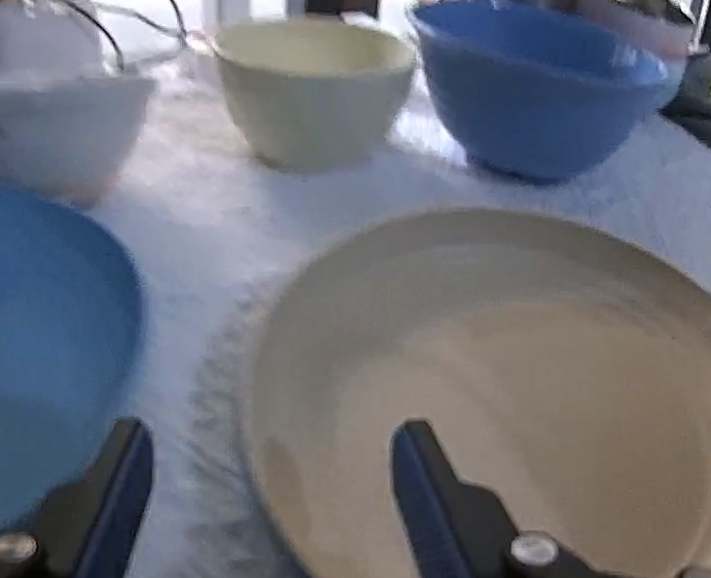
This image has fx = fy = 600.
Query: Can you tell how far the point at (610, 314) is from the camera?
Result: around 23.2 cm
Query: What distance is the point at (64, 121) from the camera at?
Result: around 22.6 cm
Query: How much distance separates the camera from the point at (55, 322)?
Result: around 20.6 cm
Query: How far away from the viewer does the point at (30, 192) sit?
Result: around 23.5 cm
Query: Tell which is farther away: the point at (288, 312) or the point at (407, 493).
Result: the point at (288, 312)
